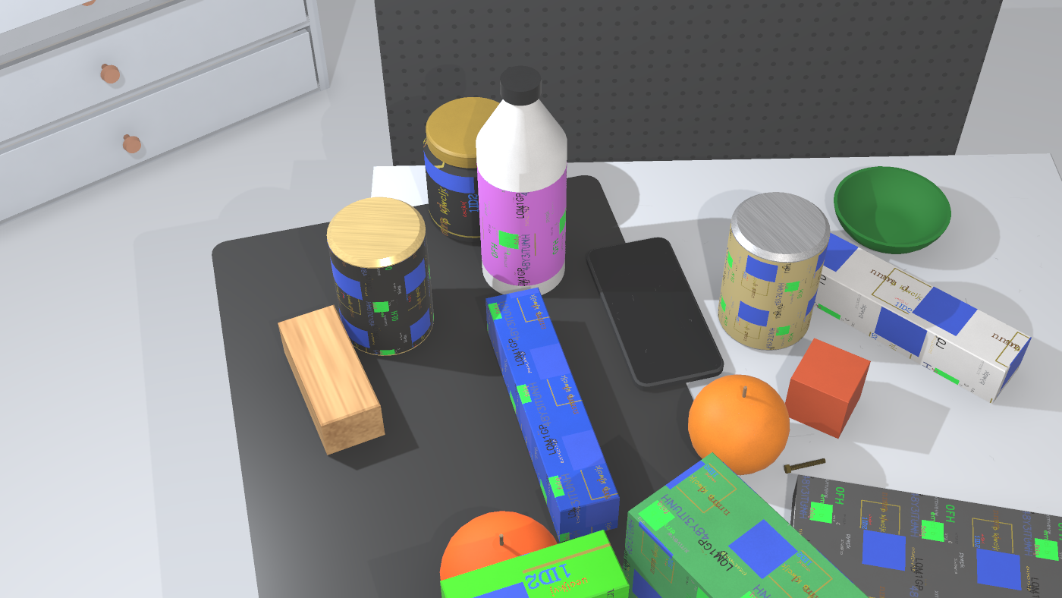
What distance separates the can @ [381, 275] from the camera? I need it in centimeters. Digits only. 97.5
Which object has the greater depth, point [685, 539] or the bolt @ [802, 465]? bolt @ [802, 465]
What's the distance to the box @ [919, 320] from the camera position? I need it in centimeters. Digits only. 101.8
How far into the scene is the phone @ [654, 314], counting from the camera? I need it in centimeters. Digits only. 106.5
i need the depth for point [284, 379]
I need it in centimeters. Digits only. 103.4
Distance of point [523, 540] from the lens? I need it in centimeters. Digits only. 84.9
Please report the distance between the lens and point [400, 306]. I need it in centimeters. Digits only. 100.6
